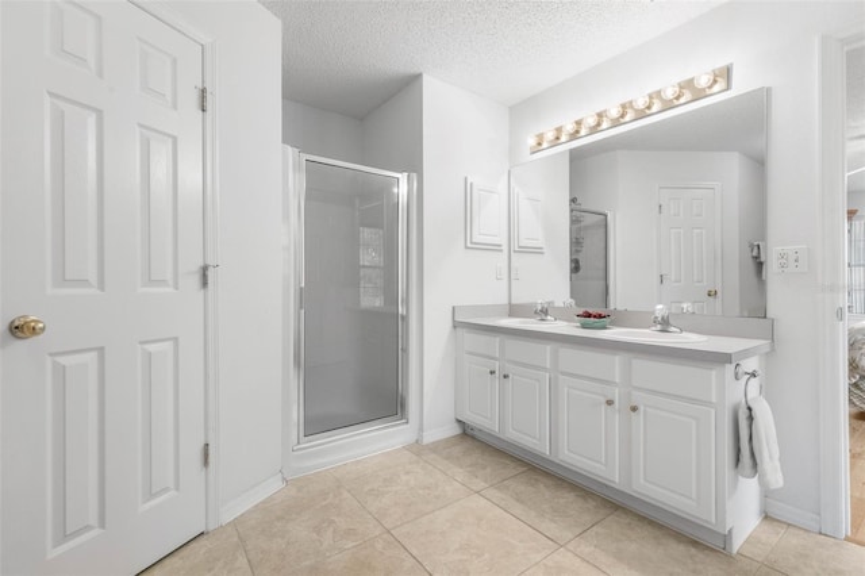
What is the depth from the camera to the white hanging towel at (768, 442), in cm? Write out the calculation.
Opposite edges: (757, 396), (772, 490)
Physical size parallel to the image plane ≈ 35.5 cm
Size in pixels = sqrt((772 - 757)^2 + (490 - 396)^2) = 95 px
Focal length ≈ 390 px
Depth = focal length * physical size / size in pixels = 390 * 35.5 / 95 = 145.7 cm
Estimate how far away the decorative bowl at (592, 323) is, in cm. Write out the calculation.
Opposite edges: (578, 323), (610, 323)
Physical size parallel to the image plane ≈ 18.0 cm
Size in pixels = 610 - 578 = 32 px
Depth = focal length * physical size / size in pixels = 390 * 18.0 / 32 = 219.4 cm
